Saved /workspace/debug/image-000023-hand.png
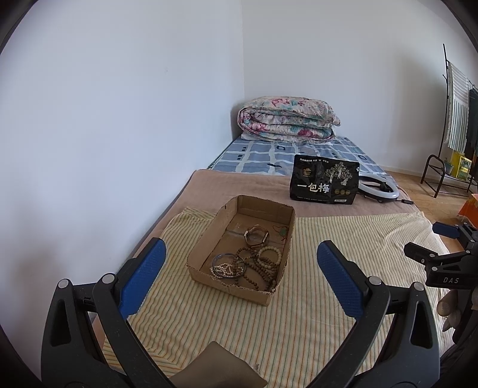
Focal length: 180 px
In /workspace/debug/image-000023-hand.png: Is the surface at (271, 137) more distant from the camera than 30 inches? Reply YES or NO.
YES
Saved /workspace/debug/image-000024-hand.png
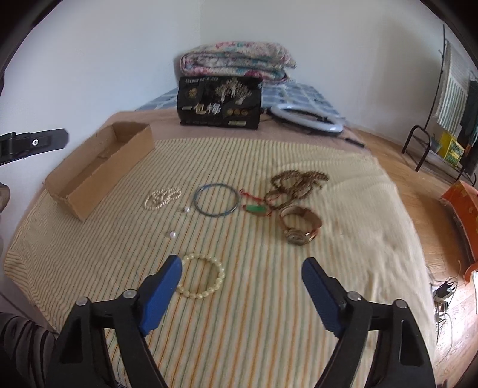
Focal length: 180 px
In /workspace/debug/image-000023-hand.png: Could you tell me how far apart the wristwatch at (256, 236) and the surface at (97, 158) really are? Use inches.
They're about 16.1 inches apart.
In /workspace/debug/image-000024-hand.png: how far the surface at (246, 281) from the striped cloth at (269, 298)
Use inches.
I'd say 1.4 inches.
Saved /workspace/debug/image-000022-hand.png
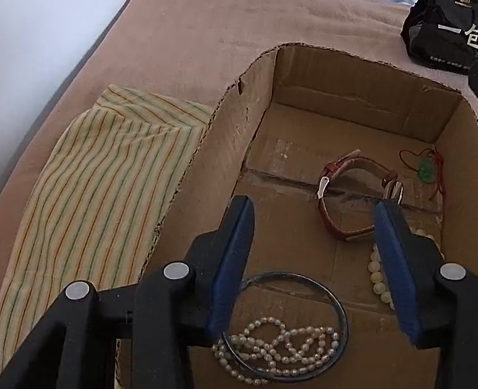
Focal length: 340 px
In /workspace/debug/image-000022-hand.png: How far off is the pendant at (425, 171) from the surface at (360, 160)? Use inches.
2.7 inches or so.
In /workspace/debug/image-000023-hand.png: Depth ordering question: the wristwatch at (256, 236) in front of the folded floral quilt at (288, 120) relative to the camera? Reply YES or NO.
YES
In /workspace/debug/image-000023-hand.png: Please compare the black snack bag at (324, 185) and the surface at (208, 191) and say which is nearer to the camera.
Should be the black snack bag at (324, 185).
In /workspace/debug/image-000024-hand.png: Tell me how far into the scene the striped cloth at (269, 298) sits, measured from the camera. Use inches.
Close to 7.4 inches.
